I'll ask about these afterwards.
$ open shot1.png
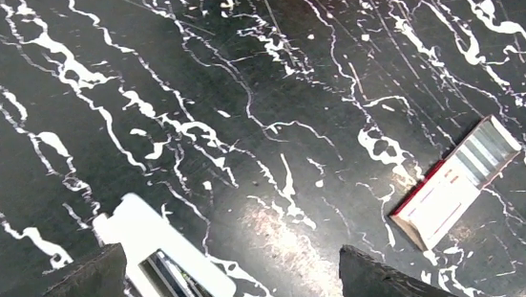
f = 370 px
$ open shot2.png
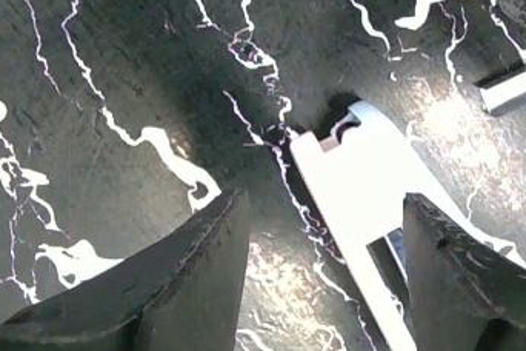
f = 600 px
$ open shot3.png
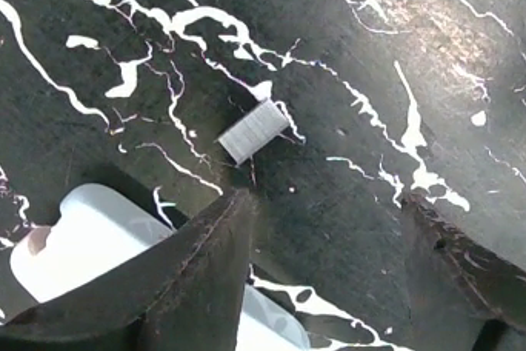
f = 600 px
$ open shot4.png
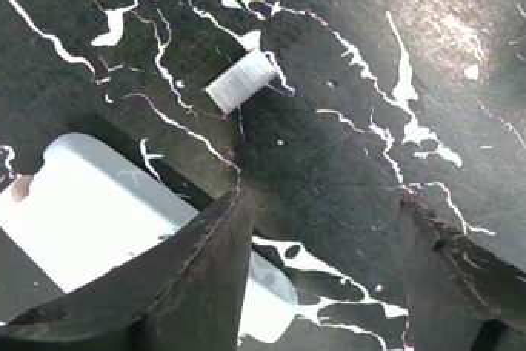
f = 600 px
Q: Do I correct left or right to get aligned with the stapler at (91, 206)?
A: left
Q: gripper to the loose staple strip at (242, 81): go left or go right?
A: left
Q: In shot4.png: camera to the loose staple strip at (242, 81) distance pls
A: 22.1 cm
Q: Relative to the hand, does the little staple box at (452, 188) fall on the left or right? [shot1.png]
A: right
